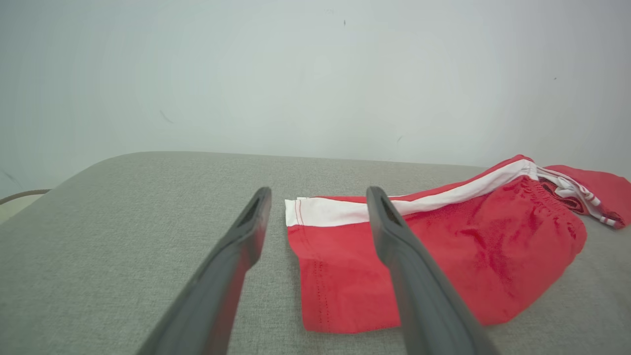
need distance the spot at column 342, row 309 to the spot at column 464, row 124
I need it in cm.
59.5
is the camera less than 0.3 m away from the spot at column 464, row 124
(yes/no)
no
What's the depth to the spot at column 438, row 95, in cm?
55.1
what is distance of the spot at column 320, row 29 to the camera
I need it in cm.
47.9
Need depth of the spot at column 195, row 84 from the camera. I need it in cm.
50.6
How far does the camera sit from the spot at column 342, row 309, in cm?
16.1
